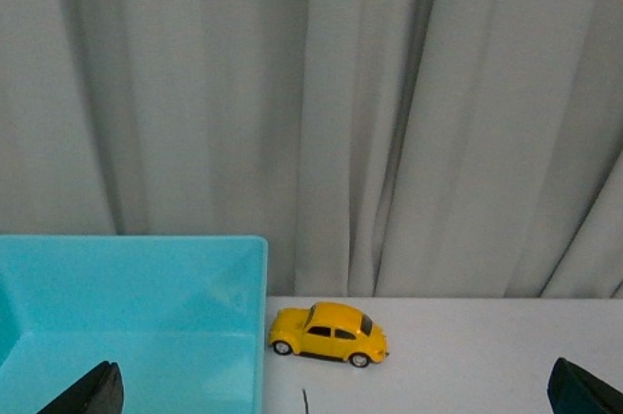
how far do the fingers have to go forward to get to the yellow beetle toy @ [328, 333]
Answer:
284 mm
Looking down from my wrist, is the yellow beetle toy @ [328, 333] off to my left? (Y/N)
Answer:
N
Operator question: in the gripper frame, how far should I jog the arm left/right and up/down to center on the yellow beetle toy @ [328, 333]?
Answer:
34 mm right, 218 mm down
